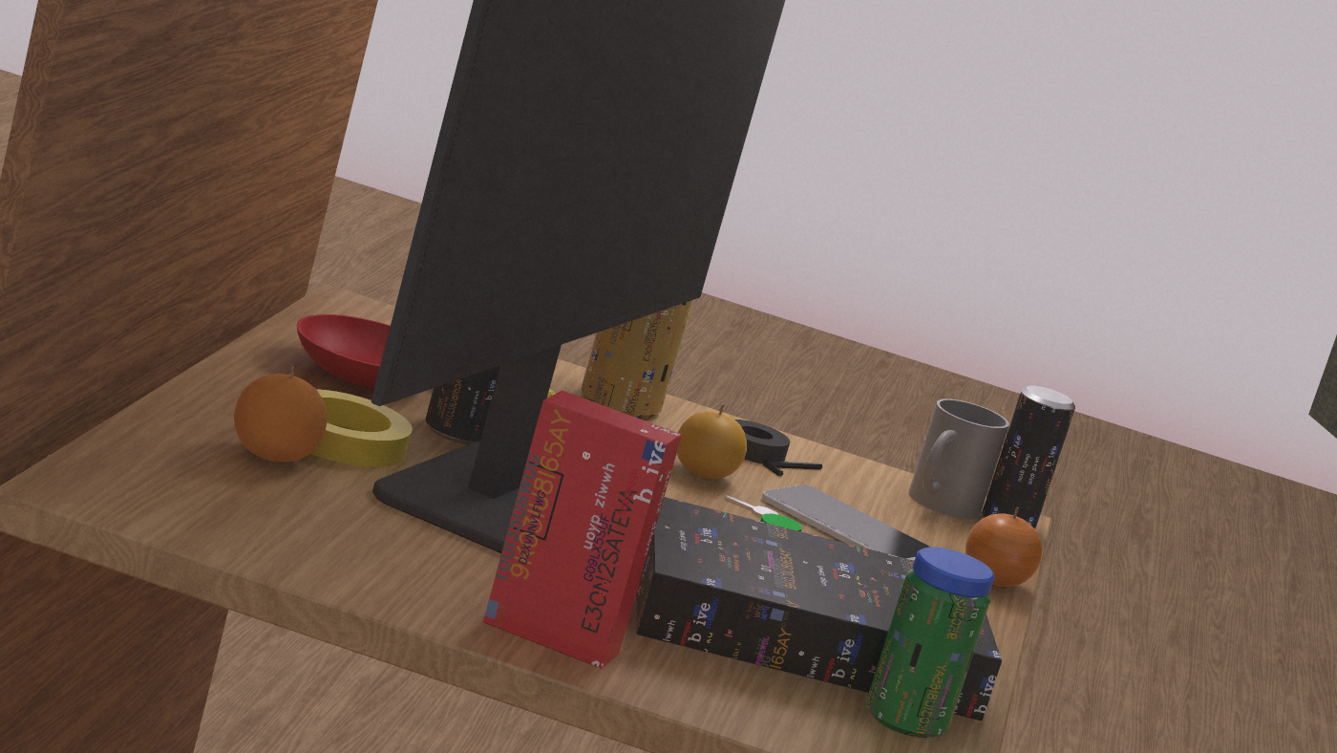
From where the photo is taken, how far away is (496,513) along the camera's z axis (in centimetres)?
227.6

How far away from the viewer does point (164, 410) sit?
2325 millimetres

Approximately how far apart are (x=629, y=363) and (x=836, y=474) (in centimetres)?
22.5

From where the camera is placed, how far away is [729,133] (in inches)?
97.66

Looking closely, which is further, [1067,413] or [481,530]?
[1067,413]

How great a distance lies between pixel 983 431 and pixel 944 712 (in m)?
0.576

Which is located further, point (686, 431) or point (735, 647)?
point (686, 431)

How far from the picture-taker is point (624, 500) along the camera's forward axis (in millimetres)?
2019

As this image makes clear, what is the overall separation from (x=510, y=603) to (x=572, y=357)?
4.138 metres

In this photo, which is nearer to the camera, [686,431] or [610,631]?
[610,631]

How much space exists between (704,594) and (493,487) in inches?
10.26

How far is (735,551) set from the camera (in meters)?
2.214

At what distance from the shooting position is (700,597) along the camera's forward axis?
2125mm

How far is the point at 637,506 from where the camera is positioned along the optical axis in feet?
6.617

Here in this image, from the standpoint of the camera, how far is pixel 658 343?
2.637 metres

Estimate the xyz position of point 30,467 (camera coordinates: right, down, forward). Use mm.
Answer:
(-485, 69, 2121)

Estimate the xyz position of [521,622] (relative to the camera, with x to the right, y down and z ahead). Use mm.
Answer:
(-108, 182, 2063)

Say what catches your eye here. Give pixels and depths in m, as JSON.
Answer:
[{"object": "can", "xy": [1029, 454], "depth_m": 2.617}, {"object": "phone", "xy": [841, 521], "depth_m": 2.509}]
